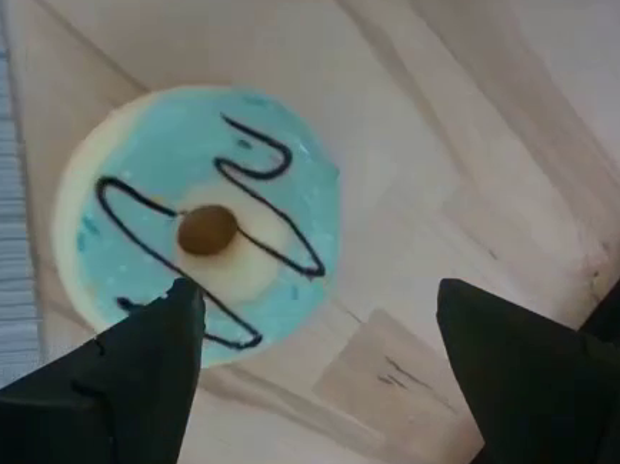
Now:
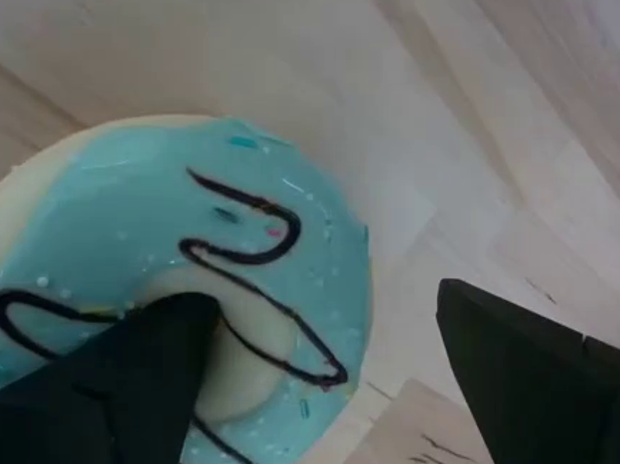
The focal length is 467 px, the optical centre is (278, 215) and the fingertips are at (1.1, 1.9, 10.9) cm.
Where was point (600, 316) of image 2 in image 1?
[536, 274]
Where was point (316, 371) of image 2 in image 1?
[303, 264]
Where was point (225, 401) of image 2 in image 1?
[240, 281]
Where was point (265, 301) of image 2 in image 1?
[267, 207]
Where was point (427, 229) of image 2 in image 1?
[390, 189]
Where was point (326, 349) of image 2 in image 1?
[310, 247]
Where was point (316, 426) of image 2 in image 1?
[303, 307]
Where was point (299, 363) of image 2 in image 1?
[291, 256]
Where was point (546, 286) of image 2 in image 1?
[488, 243]
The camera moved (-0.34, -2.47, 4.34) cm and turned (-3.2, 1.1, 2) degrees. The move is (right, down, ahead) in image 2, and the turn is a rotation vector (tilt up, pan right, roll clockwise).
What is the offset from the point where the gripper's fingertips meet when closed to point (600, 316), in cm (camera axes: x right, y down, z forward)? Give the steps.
Match in image 1: (536, 274)
Lens distortion: small
Corrected for the turn = (536, 274) rotated by (3.2, -1.1, -2) degrees = (525, 238)
Shift in y = 238 - 316 = -78 px
Pixels from centre = 238 - 215 = 23 px
Depth = (focal length * move down - pixels from centre * move ahead) / shift = (467 * (-2.47) - 23 * 4.34) / (-78) = (-1153.49 - 99.82) / (-78) = -1253.31 / (-78) = 16.1 cm
Right of the camera ~ 11.3 cm
Down from the camera ~ 3.5 cm
From the fingertips = (right, down, depth) - fingertips = (11.3, 3.5, 16.1) - (1.1, 1.9, 10.9) = (10.2, 1.6, 5.2) cm
Is that point where the fingertips would close? no
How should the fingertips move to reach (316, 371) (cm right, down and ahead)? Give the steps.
Match in image 1: (303, 264)
Lens distortion: small
Corrected for the turn = (303, 264) rotated by (3.2, -1.1, -2) degrees = (295, 237)
Shift in y = 237 - 371 = -134 px
Pixels from centre = 237 - 215 = 22 px
Depth = (focal length * move down - pixels from centre * move ahead) / shift = (467 * (-2.47) - 22 * 4.34) / (-134) = (-1153.49 - 95.48) / (-134) = -1248.97 / (-134) = 9.3 cm
Right of the camera = (x - centre x) * depth / focal length = (316 - 278) * 9.3 / 467 = 0.8 cm
Down from the camera = (y - centre y) * depth / focal length = (371 - 215) * 9.3 / 467 = 3.1 cm
From the fingertips = (right, down, depth) - fingertips = (0.8, 3.1, 9.3) - (1.1, 1.9, 10.9) = (-0.3, 1.2, -1.6) cm
Is that point where the fingertips would close? yes
